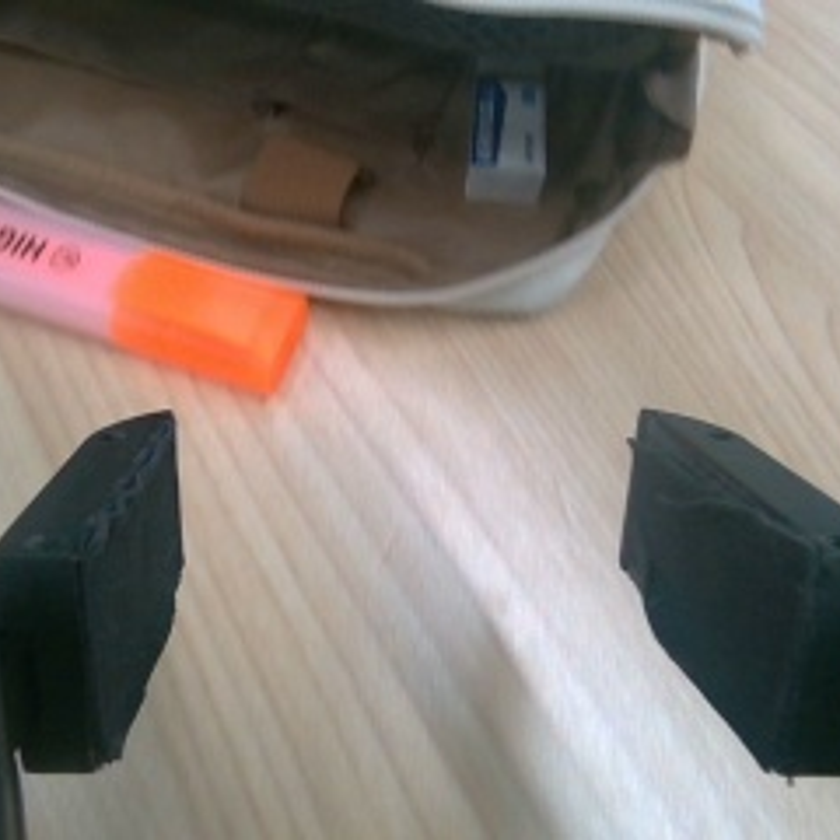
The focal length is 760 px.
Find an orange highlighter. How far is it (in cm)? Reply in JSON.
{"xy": [71, 278], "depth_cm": 17.5}
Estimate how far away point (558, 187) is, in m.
0.184
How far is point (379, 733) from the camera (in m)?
0.143
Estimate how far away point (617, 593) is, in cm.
15.3
